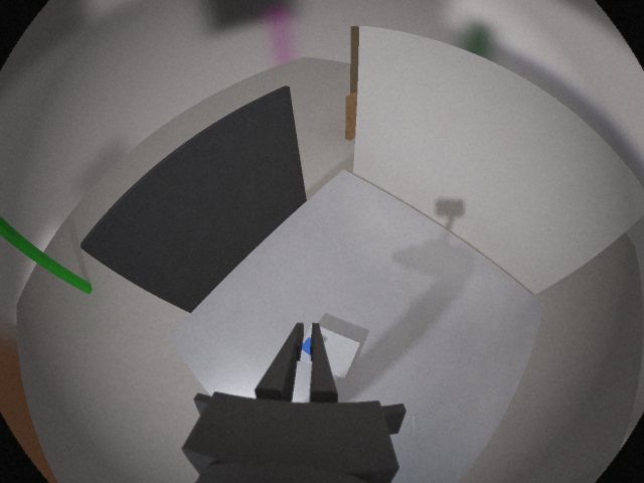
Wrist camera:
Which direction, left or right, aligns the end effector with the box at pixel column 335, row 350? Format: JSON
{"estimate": "right"}
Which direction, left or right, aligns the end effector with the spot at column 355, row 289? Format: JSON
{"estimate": "right"}
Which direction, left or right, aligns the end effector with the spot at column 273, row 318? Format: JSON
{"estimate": "left"}
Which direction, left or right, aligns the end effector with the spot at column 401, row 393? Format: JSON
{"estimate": "right"}
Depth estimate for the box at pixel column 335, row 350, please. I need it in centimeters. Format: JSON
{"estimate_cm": 38.1}
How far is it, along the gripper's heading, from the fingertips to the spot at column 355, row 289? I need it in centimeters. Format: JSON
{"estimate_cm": 31.6}
